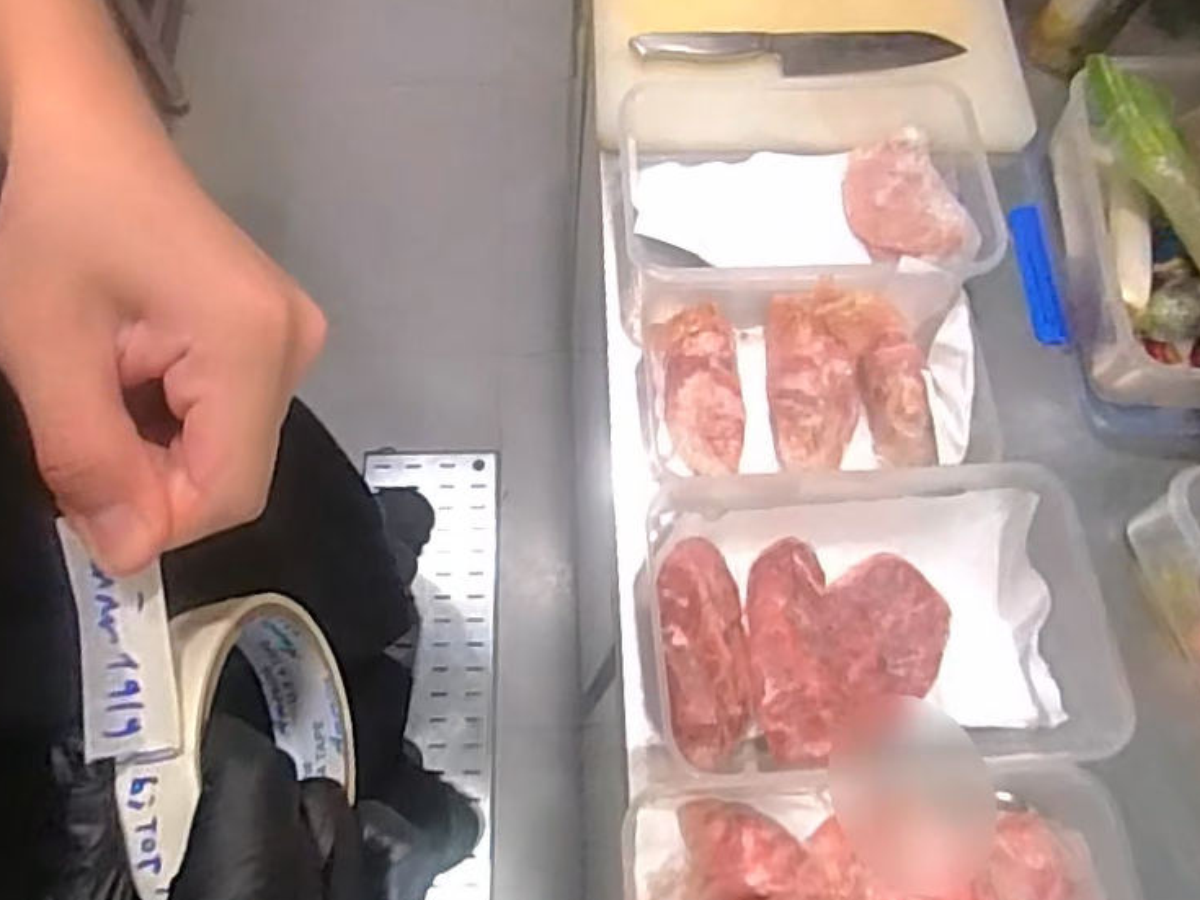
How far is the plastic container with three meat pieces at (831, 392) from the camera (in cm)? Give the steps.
Endpoints: (649, 385), (976, 371)
Physical span ≈ 22.0 cm
Span in pixels = √((976 - 649)² + (385 - 371)²) = 327 px
Focal length ≈ 910 px
Distance from the camera = focal length × physical span / span in pixels = 910 × 22.0 / 327 = 61.2 cm
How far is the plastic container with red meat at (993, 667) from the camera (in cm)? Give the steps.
Endpoints: (638, 628), (1107, 618)
Physical span ≈ 28.7 cm
Span in pixels = √((1107 - 638)² + (628 - 618)²) = 469 px
Distance from the camera = focal length × physical span / span in pixels = 910 × 28.7 / 469 = 55.7 cm
